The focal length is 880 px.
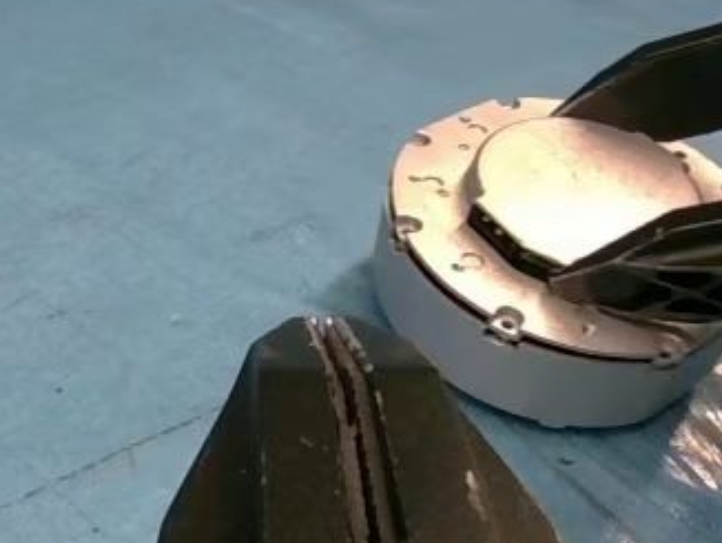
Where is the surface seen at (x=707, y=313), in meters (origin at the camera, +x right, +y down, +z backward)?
(0.071, 0.009, -0.192)

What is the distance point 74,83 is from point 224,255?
0.124 meters

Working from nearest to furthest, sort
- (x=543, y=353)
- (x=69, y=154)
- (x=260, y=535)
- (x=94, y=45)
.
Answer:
(x=260, y=535) < (x=543, y=353) < (x=69, y=154) < (x=94, y=45)

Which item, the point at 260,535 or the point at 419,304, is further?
the point at 419,304

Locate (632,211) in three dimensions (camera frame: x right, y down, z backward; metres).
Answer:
(0.064, -0.014, -0.218)

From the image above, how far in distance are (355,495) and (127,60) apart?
0.310 metres

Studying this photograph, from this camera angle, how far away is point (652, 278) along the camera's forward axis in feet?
0.622

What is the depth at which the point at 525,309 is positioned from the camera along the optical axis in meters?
0.203

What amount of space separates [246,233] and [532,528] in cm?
19.7

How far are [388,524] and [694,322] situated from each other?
153 mm

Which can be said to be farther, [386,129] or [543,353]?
[386,129]

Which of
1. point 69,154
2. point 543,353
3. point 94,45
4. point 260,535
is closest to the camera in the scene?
point 260,535

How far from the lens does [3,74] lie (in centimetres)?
32.2

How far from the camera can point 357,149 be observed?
0.313m

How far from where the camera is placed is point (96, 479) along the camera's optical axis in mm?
177

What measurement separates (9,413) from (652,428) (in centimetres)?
15.2

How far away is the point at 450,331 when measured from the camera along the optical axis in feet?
0.688

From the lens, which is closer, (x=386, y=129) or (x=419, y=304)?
(x=419, y=304)

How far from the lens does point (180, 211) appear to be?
0.264m

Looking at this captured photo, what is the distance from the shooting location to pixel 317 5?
1.385 ft

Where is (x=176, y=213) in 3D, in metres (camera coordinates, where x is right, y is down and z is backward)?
(-0.057, -0.017, -0.263)

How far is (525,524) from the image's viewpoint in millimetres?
72

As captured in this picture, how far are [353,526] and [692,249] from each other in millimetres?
136
